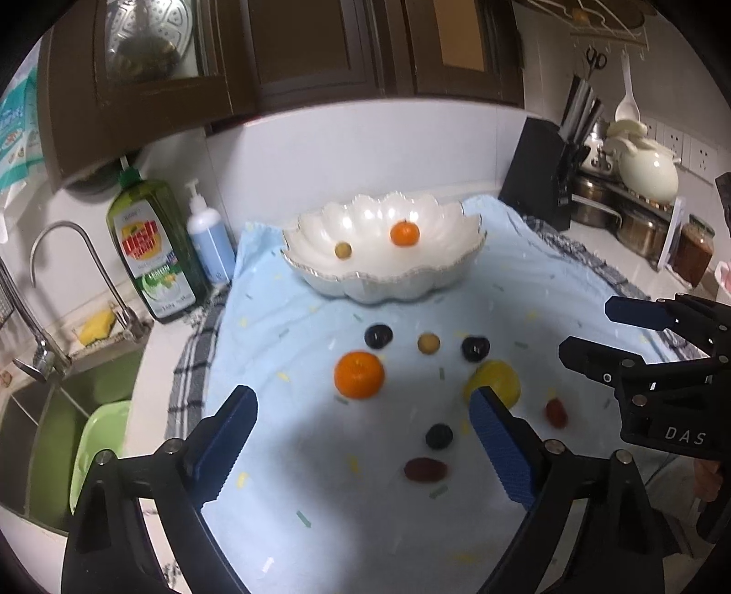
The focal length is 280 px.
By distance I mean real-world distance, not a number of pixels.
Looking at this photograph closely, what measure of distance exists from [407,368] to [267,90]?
590 millimetres

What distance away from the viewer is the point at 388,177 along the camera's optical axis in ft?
1.615

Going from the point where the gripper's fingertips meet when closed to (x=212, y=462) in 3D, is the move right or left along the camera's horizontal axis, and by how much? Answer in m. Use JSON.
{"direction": "left", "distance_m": 0.045}

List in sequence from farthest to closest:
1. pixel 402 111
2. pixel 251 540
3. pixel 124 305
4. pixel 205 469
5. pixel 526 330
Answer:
1. pixel 402 111
2. pixel 124 305
3. pixel 526 330
4. pixel 251 540
5. pixel 205 469

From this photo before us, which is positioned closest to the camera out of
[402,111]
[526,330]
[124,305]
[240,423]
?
[240,423]

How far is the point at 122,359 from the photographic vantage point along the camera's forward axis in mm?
359

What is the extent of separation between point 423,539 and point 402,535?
0.050 feet

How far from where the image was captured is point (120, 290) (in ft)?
1.328

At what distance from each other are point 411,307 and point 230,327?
23.2 centimetres

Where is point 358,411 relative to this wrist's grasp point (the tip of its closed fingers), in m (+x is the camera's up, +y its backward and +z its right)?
(-0.054, -0.105, -0.003)

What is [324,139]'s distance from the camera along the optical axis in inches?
16.22

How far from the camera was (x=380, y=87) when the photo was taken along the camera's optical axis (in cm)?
47.8

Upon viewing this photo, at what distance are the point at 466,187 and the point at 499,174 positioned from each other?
0.114m

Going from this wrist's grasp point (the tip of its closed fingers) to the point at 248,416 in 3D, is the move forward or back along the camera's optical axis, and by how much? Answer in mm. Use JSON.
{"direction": "back", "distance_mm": 32}

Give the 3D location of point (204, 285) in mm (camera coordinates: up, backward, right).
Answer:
(40, -406, -257)

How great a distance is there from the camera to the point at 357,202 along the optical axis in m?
0.482

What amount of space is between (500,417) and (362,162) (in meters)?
0.486

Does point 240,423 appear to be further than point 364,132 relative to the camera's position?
No

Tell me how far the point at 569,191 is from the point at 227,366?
2.209 ft

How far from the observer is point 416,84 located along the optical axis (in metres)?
0.443

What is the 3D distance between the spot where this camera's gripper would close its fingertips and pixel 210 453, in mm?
78

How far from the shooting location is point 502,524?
13.8cm

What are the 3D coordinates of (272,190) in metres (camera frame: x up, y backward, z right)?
(0.206, -0.435, -0.154)

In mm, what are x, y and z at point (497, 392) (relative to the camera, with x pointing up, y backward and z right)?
(-63, -190, 103)

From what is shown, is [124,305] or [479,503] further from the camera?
[124,305]

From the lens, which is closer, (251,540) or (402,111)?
(251,540)

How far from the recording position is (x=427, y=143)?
47.2 cm
